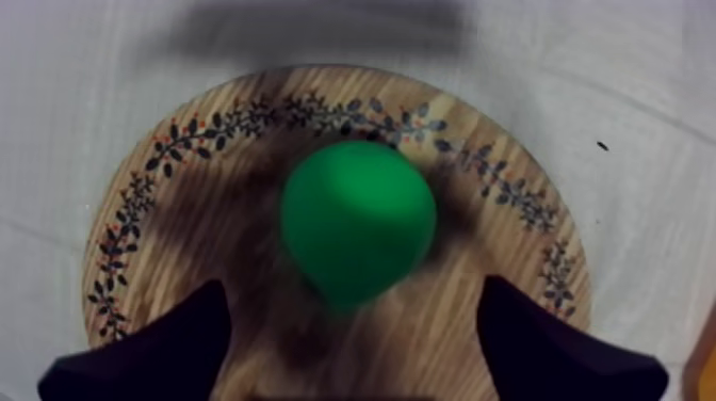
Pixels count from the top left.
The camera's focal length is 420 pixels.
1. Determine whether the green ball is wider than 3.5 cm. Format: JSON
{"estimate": true}
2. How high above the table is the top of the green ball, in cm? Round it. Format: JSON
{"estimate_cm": 6}
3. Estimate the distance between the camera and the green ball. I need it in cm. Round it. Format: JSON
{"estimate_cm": 15}
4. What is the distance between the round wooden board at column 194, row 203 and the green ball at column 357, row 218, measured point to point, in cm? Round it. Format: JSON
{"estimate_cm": 10}
